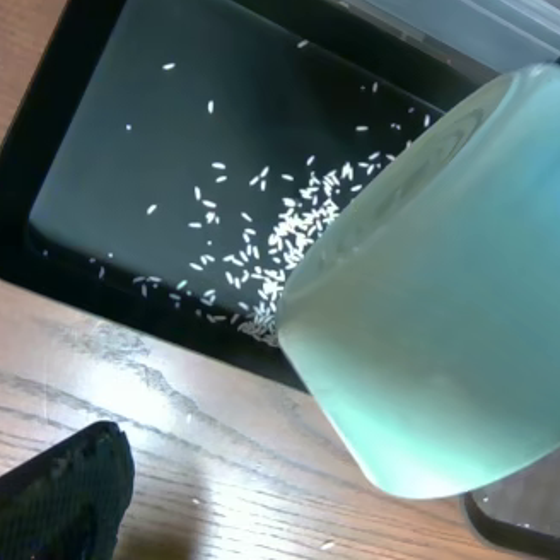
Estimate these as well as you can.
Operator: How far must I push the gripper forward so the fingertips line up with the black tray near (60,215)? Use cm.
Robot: Around 20.1 cm forward.
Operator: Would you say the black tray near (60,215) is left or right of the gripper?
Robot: Left, that's it.
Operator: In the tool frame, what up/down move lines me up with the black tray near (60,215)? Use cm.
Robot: You'd move 3.9 cm down.
